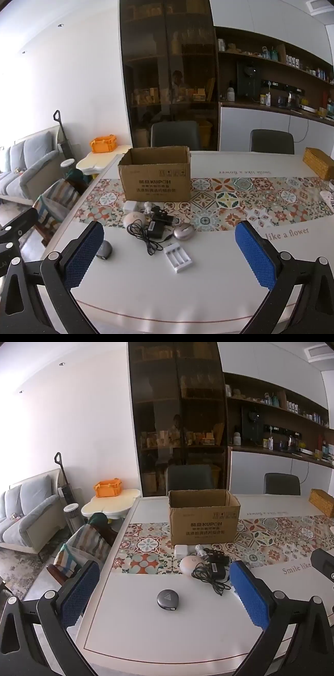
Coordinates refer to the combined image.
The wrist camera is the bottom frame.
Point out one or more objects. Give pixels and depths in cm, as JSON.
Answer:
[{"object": "white table", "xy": [156, 637], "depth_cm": 26.3}, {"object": "striped-cushion chair", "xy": [84, 547], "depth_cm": 52.9}, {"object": "white cube", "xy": [181, 549], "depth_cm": 48.9}, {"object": "grey rounded gadget", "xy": [168, 600], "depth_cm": 33.3}, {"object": "open cardboard box", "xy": [203, 517], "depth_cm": 48.3}]

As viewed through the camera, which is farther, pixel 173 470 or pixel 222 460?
pixel 222 460

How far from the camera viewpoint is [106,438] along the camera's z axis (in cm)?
163.7

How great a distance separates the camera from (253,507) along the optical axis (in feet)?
2.531

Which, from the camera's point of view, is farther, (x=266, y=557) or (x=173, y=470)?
(x=173, y=470)

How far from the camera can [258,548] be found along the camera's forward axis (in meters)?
0.489

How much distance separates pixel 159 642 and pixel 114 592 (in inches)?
7.56

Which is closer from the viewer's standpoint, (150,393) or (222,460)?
(150,393)

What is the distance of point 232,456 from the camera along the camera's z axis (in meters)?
1.233

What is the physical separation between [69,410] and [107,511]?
147.6 centimetres

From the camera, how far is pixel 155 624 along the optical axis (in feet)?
0.967

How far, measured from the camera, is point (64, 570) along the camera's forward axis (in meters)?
0.400

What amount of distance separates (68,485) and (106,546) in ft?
4.724

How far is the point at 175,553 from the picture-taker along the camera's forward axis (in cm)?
48.1

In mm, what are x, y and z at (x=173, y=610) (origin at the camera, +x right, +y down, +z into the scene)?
(17, 241, 322)

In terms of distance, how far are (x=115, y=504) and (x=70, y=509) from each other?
50.1cm

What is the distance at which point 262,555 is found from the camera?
17.99 inches

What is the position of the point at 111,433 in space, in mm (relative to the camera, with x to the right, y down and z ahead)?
(-644, -889, 1610)
